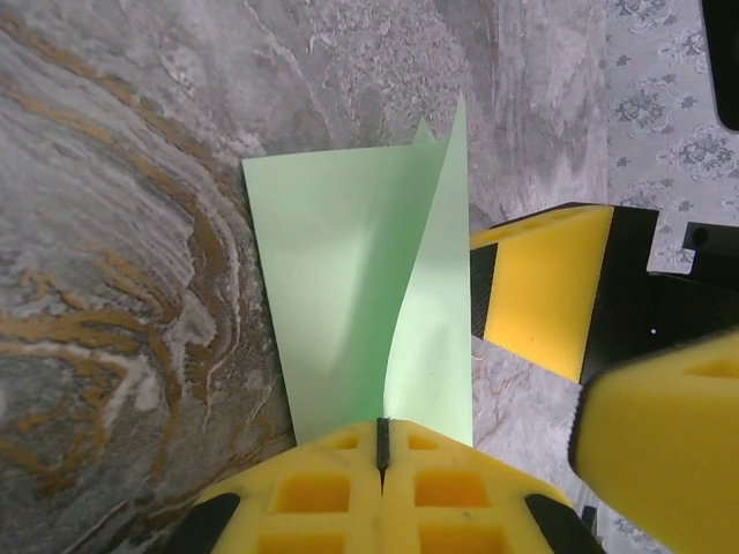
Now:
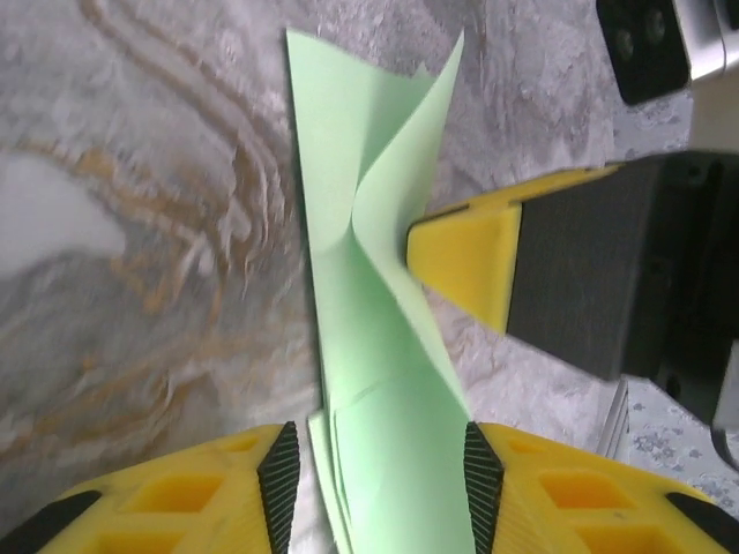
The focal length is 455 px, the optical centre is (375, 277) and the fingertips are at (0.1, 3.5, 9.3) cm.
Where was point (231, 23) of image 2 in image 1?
[187, 39]
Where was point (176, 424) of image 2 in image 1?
out of view
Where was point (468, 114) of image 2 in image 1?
[479, 137]
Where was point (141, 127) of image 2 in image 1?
[36, 210]
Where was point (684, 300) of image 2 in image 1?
out of view
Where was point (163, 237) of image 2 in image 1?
[75, 376]
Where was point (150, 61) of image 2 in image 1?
[53, 103]
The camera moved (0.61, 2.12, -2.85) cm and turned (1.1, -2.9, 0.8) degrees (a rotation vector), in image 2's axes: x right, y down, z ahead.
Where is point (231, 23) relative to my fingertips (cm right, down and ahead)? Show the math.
Match in image 1: (187, 39)
Lens distortion: small
Without the rotation = (187, 39) rotated by (-1.1, 2.9, -0.8) degrees = (212, 57)
Disparity in y = 57 − 23 = 34 px
Pixels from centre = 57 − 277 = -220 px
Depth = (focal length × move down − pixels from centre × move ahead) ÷ disparity = (455 × 2.12 − (-220) × (-2.85)) ÷ 34 = (964.6 − 627) ÷ 34 = 337.6 ÷ 34 = 9.9 cm
Right of the camera = (x − centre x) × depth ÷ focal length = (231 − 375) × 9.9 ÷ 455 = -3.1 cm
Down from the camera = (y − centre y) × depth ÷ focal length = (23 − 277) × 9.9 ÷ 455 = -5.5 cm
Offset = (right, down, depth) − fingertips = (-3.1, -5.5, 9.9) − (0.1, 3.5, 9.3) = (-3.2, -9.0, 0.6) cm
Between the fingers? no
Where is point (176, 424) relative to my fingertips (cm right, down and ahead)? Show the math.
Match in image 1: out of view, so can't triangulate
Depth ≈ 8.7 cm
Right of the camera = (x − centre x) × depth ÷ focal length = (176 − 375) × 8.7 ÷ 455 = -3.8 cm
Down from the camera = (y − centre y) × depth ÷ focal length = (424 − 277) × 8.7 ÷ 455 = 2.8 cm
Offset = (right, down, depth) − fingertips = (-3.8, 2.8, 8.7) − (0.1, 3.5, 9.3) = (-3.9, -0.7, -0.6) cm
Between the fingers? maybe
